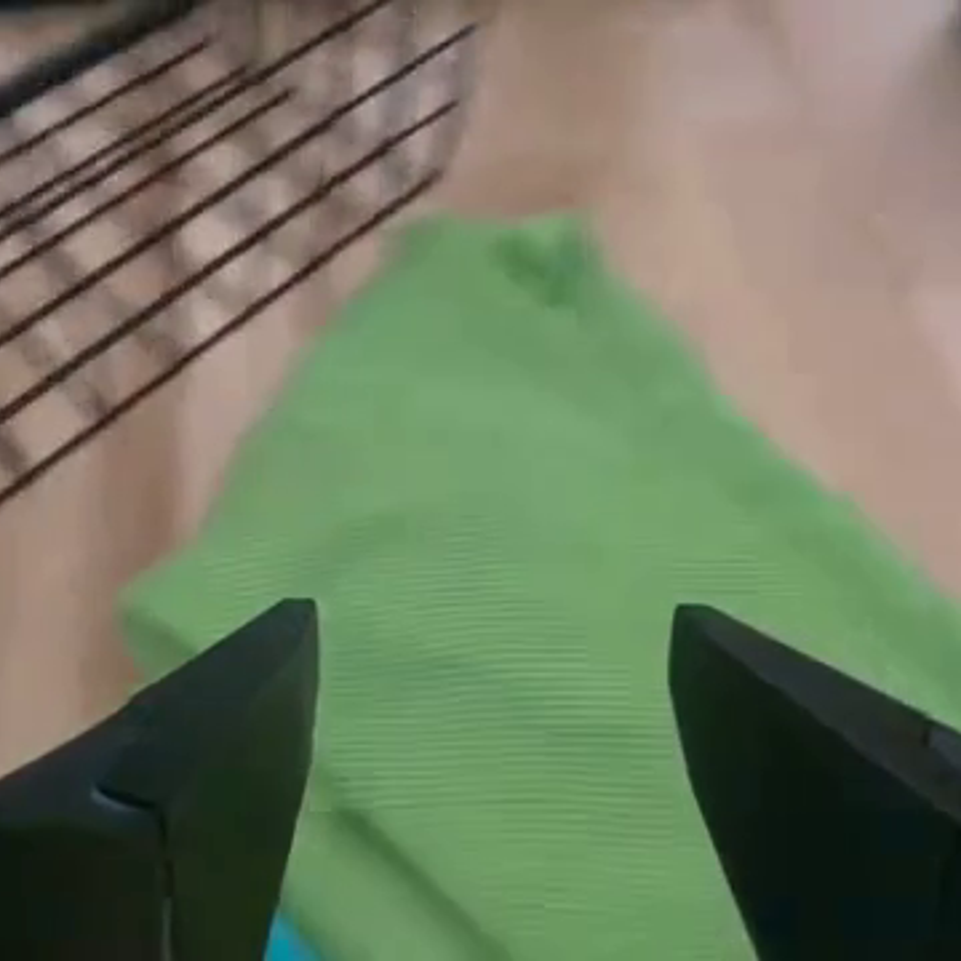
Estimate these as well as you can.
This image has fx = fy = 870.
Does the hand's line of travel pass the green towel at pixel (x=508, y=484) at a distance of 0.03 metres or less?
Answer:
Yes.
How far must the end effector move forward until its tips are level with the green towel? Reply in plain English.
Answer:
Only counting the approach direction, the green towel is forward of the fingertip plane by 0.098 metres.
